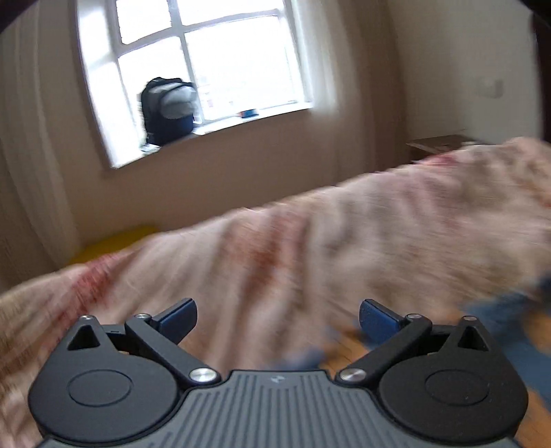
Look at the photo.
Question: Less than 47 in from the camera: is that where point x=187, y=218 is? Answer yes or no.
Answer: No

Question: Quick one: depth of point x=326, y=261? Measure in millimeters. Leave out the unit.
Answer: 257

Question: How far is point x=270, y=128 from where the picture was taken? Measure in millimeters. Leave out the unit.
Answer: 1369

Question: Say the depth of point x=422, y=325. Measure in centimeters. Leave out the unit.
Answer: 8.0

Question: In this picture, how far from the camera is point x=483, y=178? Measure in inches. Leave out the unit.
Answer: 12.3

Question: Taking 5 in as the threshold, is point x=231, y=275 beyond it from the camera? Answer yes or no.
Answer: Yes

